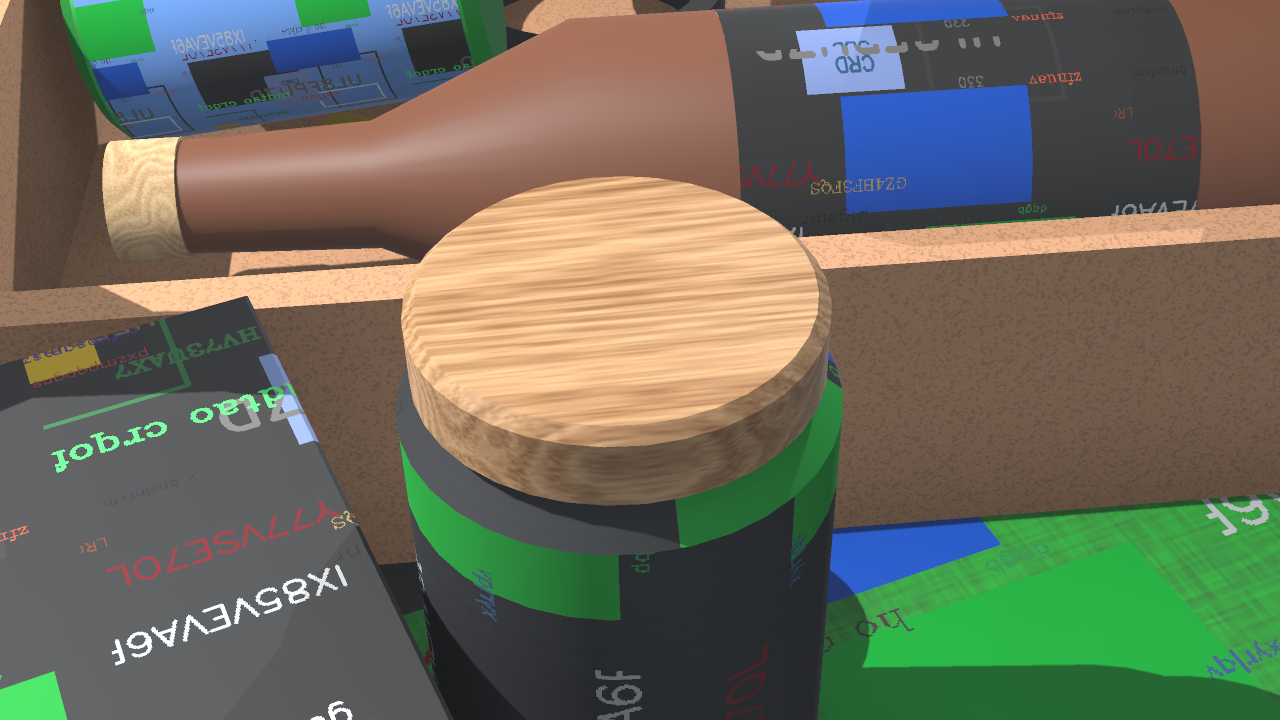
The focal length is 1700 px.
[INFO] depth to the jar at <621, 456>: 228 millimeters.
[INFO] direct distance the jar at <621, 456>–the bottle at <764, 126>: 183 millimeters.
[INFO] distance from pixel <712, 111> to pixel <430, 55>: 99 millimeters.
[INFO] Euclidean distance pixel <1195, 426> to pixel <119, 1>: 291 millimeters.
